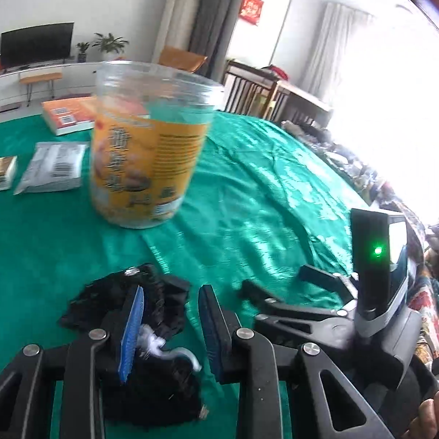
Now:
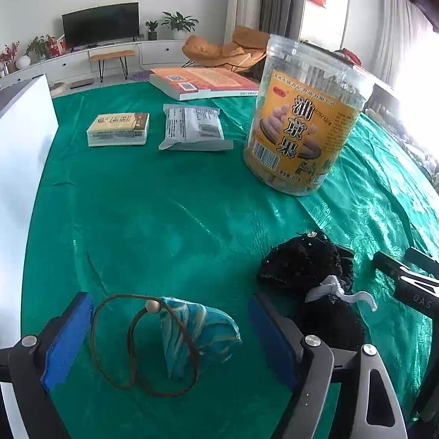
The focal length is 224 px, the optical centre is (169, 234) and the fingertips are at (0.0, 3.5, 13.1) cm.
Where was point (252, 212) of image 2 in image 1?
[84, 253]
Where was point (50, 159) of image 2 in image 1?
out of view
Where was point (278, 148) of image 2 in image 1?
[105, 184]
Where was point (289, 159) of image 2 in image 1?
[118, 193]
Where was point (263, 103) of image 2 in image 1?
[93, 138]
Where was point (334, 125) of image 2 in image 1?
[159, 149]
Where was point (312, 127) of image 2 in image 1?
[132, 157]
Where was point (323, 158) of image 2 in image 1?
[158, 186]
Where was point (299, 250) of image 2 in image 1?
[110, 292]
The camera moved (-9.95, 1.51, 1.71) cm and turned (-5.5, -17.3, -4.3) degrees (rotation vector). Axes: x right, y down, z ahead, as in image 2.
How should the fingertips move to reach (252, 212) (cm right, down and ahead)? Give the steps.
In image 1: (84, 253)
Lens distortion: too large to triangulate
Estimated depth ≈ 20.7 cm
Right of the camera ≈ 8.0 cm
Down from the camera ≈ -2.1 cm
Offset = (right, down, depth) - fingertips = (8.0, -2.1, 20.7) - (0.0, 3.5, 13.1) = (8.0, -5.6, 7.6) cm
Would closing now pinch that exact spot? no
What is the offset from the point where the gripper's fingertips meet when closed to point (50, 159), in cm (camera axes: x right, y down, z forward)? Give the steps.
In image 1: out of view, so can't triangulate
Estimated depth ≈ 25.7 cm
Right of the camera ≈ -15.9 cm
Down from the camera ≈ -10.1 cm
Offset = (right, down, depth) - fingertips = (-15.9, -10.1, 25.7) - (0.0, 3.5, 13.1) = (-15.9, -13.6, 12.6) cm
Would closing now pinch that exact spot? no
